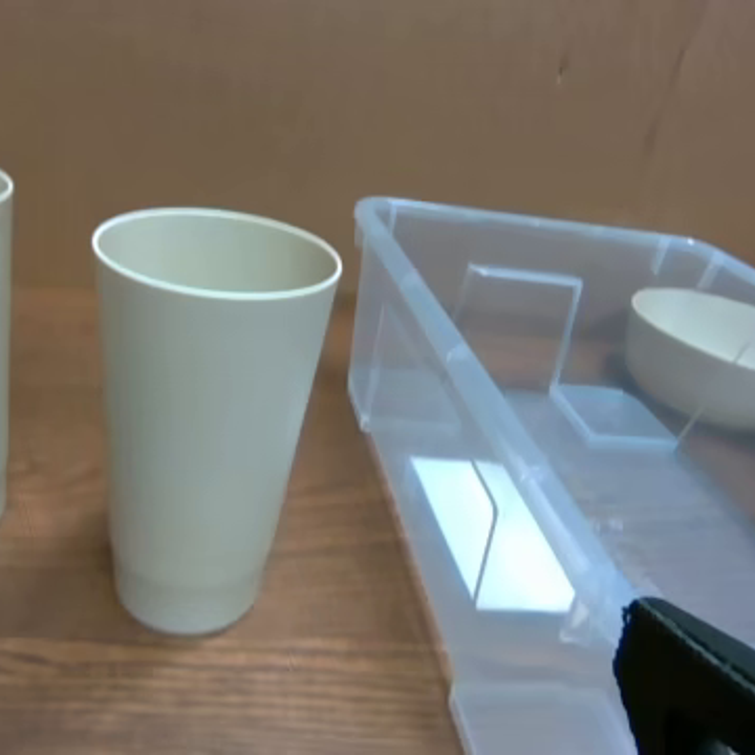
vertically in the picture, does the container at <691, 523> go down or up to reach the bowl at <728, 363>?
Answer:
Up
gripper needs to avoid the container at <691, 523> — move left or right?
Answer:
Left
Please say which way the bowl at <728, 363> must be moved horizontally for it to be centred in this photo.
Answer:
Left
